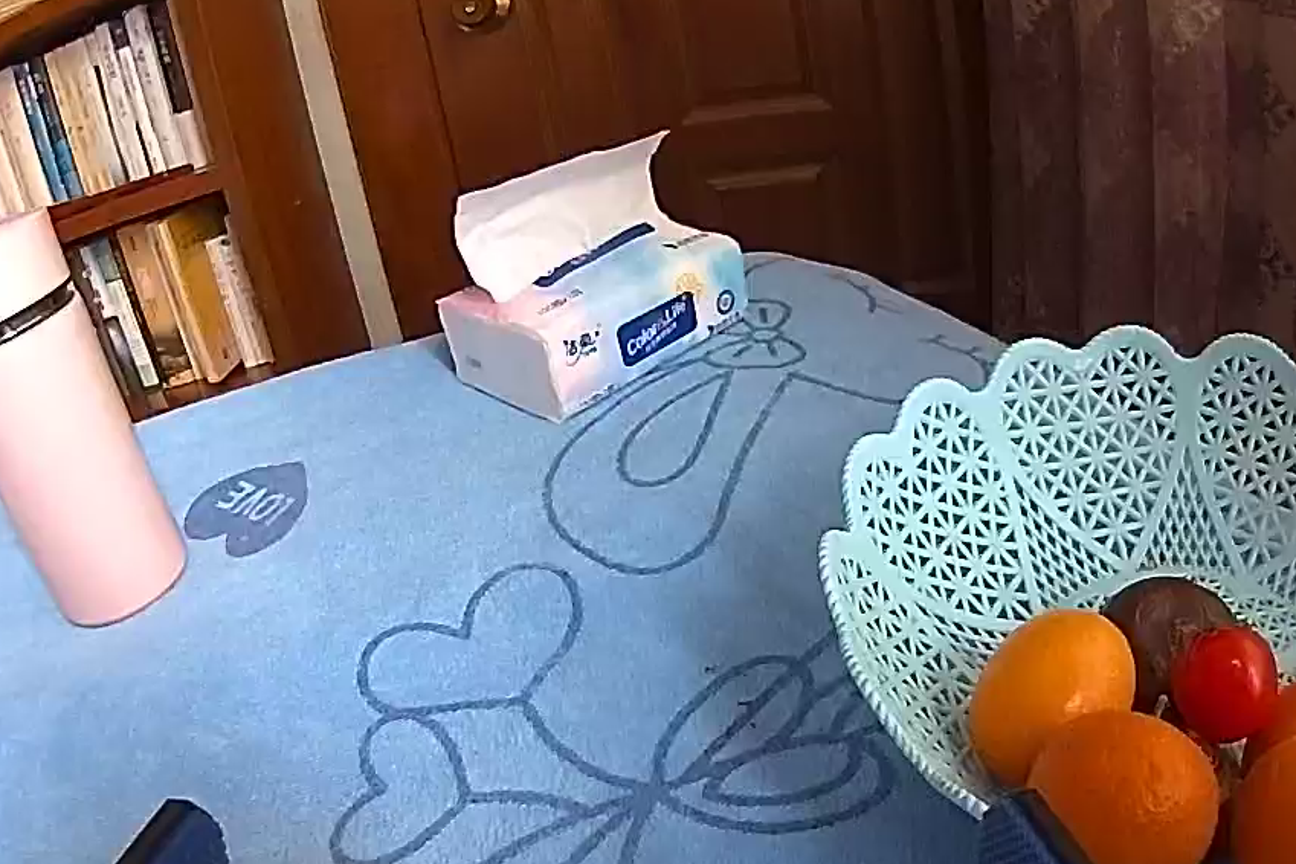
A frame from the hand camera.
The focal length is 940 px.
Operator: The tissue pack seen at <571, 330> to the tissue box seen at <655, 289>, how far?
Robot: about 5.1 cm
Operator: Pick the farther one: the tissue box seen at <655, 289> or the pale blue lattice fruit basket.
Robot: the tissue box
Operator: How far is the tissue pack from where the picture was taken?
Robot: about 39.8 cm
